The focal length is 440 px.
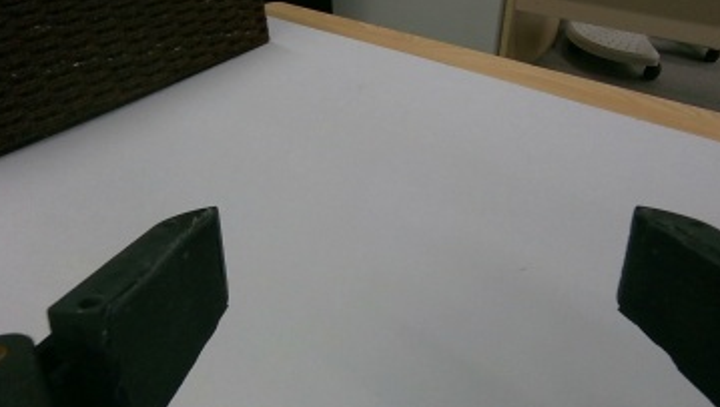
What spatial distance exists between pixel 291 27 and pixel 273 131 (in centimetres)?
26.1

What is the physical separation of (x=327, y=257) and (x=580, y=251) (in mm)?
162

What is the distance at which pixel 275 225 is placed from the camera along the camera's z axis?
308 millimetres

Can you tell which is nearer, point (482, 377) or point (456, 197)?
point (482, 377)

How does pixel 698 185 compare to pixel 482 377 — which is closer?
pixel 482 377

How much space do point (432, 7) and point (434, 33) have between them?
0.309 feet

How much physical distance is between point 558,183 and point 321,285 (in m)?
0.193

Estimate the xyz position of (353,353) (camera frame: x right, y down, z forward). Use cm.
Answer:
(-0.3, 7.9, 23.2)

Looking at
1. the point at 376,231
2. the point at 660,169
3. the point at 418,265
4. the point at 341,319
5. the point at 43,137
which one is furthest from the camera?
the point at 43,137

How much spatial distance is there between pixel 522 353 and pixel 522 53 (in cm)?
166.8

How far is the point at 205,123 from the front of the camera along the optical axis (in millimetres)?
417

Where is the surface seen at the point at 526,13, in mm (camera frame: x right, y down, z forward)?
(600, -686, 1521)

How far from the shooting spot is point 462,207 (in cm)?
30.9

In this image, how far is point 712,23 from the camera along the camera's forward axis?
1.102 metres

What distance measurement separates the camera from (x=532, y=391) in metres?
0.209

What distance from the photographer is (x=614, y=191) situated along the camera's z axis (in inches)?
12.19

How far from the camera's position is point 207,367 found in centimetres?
23.2

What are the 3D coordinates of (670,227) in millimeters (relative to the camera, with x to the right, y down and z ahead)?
(58, 5, 78)

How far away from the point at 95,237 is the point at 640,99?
1.679 feet

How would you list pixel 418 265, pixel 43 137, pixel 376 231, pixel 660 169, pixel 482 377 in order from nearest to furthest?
pixel 482 377
pixel 418 265
pixel 376 231
pixel 660 169
pixel 43 137

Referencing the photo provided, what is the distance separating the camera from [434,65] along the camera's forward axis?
48.0cm

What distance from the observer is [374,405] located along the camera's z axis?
0.690 ft

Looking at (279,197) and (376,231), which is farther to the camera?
(279,197)
